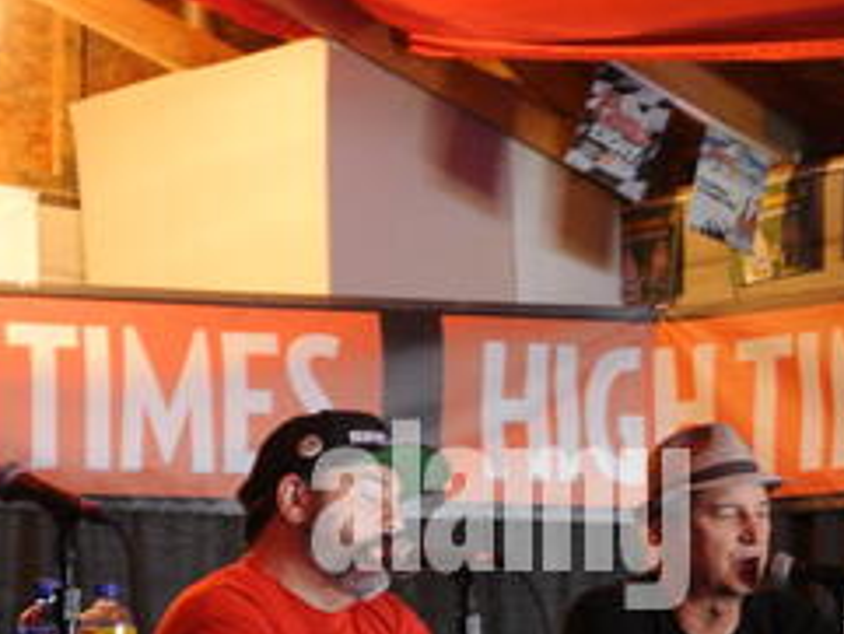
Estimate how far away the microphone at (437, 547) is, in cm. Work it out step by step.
Edge pixels: (386, 545), (503, 545)
Real span across the line of sight ≈ 31.8 cm
Apparent span = 503 − 386 = 117 px
Focal length ≈ 1810 px
Distance = focal length × real span / apparent span = 1810 × 31.8 / 117 = 491.9 cm
